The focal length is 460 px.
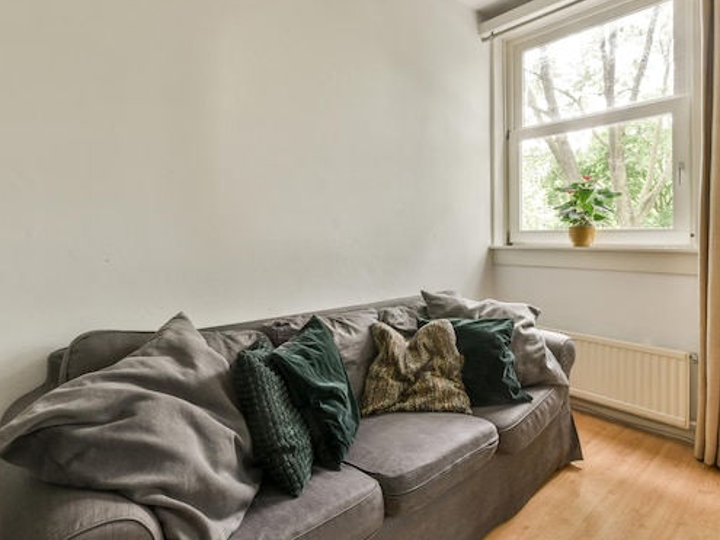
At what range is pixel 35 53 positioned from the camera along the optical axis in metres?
1.48

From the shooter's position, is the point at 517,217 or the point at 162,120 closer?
the point at 162,120

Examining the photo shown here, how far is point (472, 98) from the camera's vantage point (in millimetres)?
3079

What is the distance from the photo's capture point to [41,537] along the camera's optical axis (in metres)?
0.84

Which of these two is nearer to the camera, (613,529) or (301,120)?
(613,529)

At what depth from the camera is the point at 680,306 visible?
2442 mm

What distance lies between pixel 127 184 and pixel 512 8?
274 centimetres

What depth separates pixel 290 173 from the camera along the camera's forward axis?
7.01 feet

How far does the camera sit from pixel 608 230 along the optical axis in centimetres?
284

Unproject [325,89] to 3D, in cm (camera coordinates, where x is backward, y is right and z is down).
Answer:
(-226, -17, -89)

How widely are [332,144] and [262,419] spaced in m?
1.44

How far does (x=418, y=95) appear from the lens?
8.92 ft

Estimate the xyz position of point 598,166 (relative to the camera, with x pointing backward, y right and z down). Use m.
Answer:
(-2.84, 1.50, -0.65)

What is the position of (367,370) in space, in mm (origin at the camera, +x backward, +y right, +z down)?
(-1921, 32, 415)

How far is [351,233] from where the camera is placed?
240cm

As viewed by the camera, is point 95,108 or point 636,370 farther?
point 636,370

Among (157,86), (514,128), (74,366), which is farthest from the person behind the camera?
(514,128)

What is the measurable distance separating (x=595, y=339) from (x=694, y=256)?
0.70 m

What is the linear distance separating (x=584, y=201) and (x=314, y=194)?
166cm

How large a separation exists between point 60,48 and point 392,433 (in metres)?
1.70

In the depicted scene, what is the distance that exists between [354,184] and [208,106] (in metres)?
0.82

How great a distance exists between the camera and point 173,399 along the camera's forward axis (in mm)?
1168

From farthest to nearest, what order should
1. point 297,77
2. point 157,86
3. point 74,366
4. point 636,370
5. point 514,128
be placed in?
point 514,128, point 636,370, point 297,77, point 157,86, point 74,366
